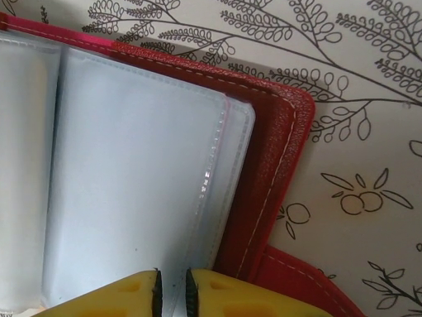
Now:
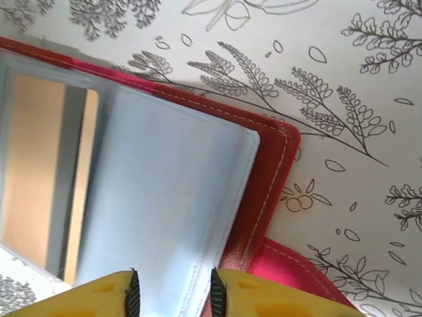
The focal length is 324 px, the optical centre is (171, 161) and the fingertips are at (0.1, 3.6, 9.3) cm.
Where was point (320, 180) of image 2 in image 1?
[397, 171]
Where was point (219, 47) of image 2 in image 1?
out of view
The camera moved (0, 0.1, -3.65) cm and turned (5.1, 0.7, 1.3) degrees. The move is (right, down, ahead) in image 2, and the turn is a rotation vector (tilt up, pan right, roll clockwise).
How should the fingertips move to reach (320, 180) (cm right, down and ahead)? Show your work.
Same point in image 1: (397, 171)
Lens distortion: small
Corrected for the turn = (397, 171) rotated by (-5.1, -0.7, -1.3) degrees = (393, 195)
Disparity in x = 393 - 320 = 73 px
Pixels from centre = 393 - 171 = 222 px
Depth = (focal length * move right - pixels from centre * move ahead) / disparity = (324 * 0 - 222 * (-3.65)) / 73 = (0 - (-810.3)) / 73 = 810.3 / 73 = 11.1 cm
Right of the camera = (x - centre x) * depth / focal length = (320 - 171) * 11.1 / 324 = 5.1 cm
Down from the camera = (y - centre y) * depth / focal length = (180 - 161) * 11.1 / 324 = 0.7 cm
From the fingertips = (right, down, depth) - fingertips = (5.1, 0.7, 11.1) - (0.1, 3.6, 9.3) = (5.0, -2.9, 1.8) cm
If I closed now, would that point be between the fingertips? no
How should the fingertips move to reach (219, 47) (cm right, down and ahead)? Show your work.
Same point in image 1: out of view, so can't triangulate
Depth by eye: about 11.9 cm
Right of the camera = (x - centre x) * depth / focal length = (219 - 171) * 11.9 / 324 = 1.8 cm
Down from the camera = (y - centre y) * depth / focal length = (47 - 161) * 11.9 / 324 = -4.2 cm
From the fingertips = (right, down, depth) - fingertips = (1.8, -4.2, 11.9) - (0.1, 3.6, 9.3) = (1.7, -7.8, 2.6) cm
If I closed now, would that point be between the fingertips? no
